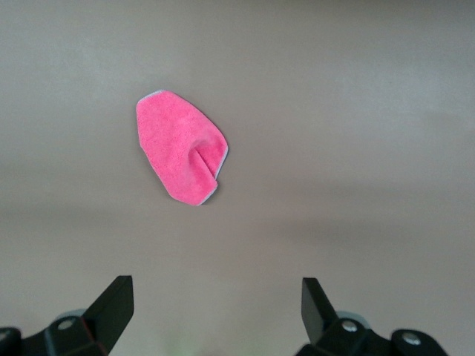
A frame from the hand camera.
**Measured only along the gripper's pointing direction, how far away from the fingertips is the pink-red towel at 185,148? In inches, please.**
15.0 inches or so.

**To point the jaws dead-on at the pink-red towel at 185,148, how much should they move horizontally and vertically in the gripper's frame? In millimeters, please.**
It's 85 millimeters to the left and 73 millimeters up.

